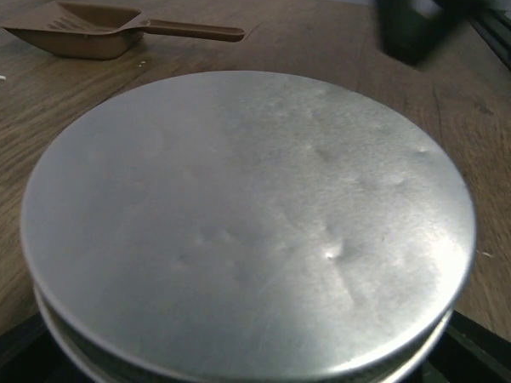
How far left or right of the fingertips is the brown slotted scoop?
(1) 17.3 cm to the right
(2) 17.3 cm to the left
(2)

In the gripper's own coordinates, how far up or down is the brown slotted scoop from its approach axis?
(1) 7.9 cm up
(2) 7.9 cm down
(1)

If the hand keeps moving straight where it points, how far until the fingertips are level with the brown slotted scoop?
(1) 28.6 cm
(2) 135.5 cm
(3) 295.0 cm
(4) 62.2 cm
(1)

